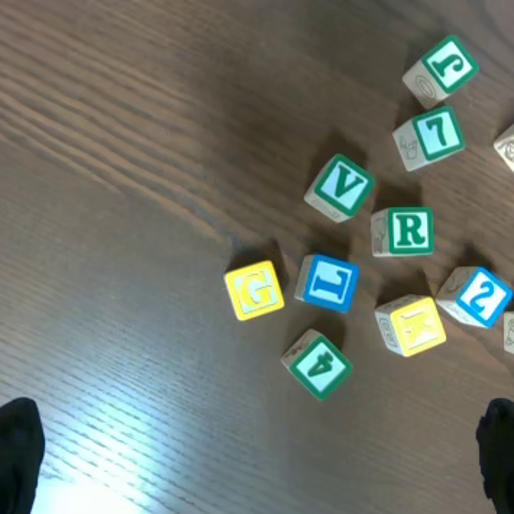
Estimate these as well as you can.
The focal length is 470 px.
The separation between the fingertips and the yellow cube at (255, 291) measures 7.5 inches.
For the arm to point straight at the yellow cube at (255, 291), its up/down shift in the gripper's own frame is 2.7 inches down.
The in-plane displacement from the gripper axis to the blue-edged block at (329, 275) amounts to 1.8 inches to the right and 2.5 inches down.
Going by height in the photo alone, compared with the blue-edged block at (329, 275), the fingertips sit lower.
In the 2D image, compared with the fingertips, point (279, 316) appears higher.
